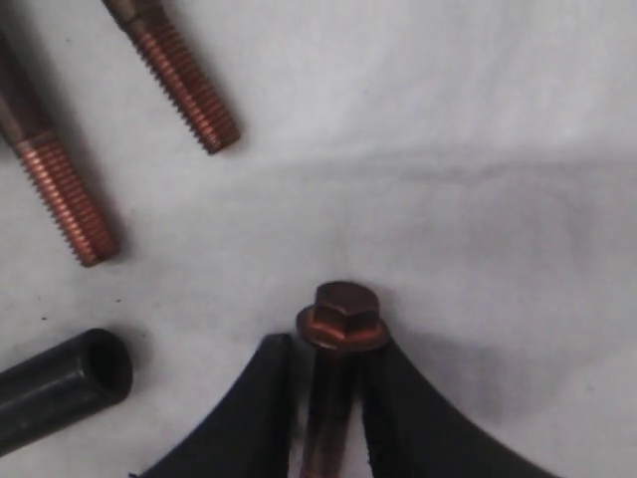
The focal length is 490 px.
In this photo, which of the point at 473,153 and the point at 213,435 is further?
the point at 473,153

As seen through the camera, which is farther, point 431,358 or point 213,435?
point 431,358

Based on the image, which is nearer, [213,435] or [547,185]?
[213,435]

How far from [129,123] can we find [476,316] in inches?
3.46

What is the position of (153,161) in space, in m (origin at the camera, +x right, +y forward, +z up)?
(-0.036, 0.106, 0.013)

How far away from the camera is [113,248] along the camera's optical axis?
0.350 feet

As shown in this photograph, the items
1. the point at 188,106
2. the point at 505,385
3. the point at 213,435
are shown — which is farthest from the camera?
the point at 505,385

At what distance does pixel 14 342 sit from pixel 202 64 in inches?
3.05

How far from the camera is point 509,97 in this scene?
0.10m

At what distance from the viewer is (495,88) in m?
0.10

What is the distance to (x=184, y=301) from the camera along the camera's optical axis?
0.11 metres

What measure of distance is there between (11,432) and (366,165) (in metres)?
0.09

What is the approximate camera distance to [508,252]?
11.1 cm

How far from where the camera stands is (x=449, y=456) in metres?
0.06

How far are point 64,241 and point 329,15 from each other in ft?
0.25

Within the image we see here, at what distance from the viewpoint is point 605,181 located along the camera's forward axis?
0.11 meters

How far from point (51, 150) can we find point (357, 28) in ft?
0.22

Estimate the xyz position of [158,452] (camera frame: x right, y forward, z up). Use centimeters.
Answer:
(-4.0, 12.1, -5.7)

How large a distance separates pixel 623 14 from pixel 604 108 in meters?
0.02

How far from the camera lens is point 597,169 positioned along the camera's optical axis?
107mm

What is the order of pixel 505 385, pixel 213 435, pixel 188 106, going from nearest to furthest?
pixel 213 435
pixel 188 106
pixel 505 385

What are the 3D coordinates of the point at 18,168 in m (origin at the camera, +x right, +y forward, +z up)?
(-0.065, 0.106, 0.011)

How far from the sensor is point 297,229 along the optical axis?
0.11m
